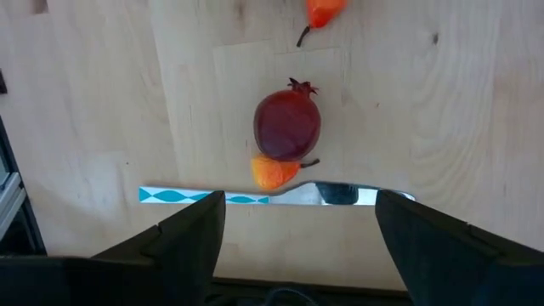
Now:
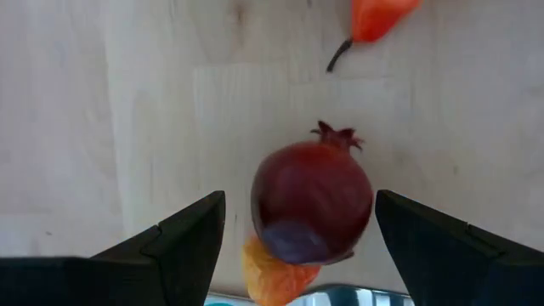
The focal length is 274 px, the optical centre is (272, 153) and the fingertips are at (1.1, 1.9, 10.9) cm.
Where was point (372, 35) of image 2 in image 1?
[320, 24]
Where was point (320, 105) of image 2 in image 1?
[294, 67]
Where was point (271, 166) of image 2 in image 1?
[265, 104]
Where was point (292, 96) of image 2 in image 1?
[276, 62]
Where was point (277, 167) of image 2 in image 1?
[265, 104]
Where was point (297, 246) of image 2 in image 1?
[279, 148]
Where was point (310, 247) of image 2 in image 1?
[285, 147]
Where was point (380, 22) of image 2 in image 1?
[323, 16]
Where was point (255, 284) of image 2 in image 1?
[258, 174]
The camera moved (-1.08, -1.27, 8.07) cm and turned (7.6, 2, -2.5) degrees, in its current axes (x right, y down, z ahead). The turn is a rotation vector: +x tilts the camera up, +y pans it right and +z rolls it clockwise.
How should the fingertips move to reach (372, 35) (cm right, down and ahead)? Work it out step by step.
Match in image 1: (320, 24)
Lens distortion: small
Corrected for the turn = (320, 24) rotated by (-7.6, -2, 2.5) degrees = (313, 68)
Shift in x = 313 − 372 = -59 px
Pixels from centre = 313 − 272 = 41 px
Depth = (focal length × move right − pixels from centre × move ahead) / shift = (274 × (-1.08) − 41 × 8.07) / (-59) = (-295.92 − 330.87) / (-59) = -626.79 / (-59) = 10.6 cm
Right of the camera = (x − centre x) × depth / focal length = (372 − 272) × 10.6 / 274 = 3.9 cm
Down from the camera = (y − centre y) × depth / focal length = (35 − 153) × 10.6 / 274 = -4.6 cm
Offset = (right, down, depth) − fingertips = (3.9, -4.6, 10.6) − (1.1, 1.9, 10.9) = (2.8, -6.5, -0.3) cm
If I closed now, would that point be between the fingertips? no
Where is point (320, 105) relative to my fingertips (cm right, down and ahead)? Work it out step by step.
Match in image 1: (294, 67)
Lens distortion: small
Corrected for the turn = (294, 67) rotated by (-7.6, -2, 2.5) degrees = (287, 106)
Shift in x = 287 − 320 = -33 px
Pixels from centre = 287 − 272 = 15 px
Depth = (focal length × move right − pixels from centre × move ahead) / shift = (274 × (-1.08) − 15 × 8.07) / (-33) = (-295.92 − 121.05) / (-33) = -416.97 / (-33) = 12.6 cm
Right of the camera = (x − centre x) × depth / focal length = (320 − 272) × 12.6 / 274 = 2.2 cm
Down from the camera = (y − centre y) × depth / focal length = (105 − 153) × 12.6 / 274 = -2.2 cm
Offset = (right, down, depth) − fingertips = (2.2, -2.2, 12.6) − (1.1, 1.9, 10.9) = (1.1, -4.1, 1.7) cm
If I closed now, would that point be between the fingertips? no
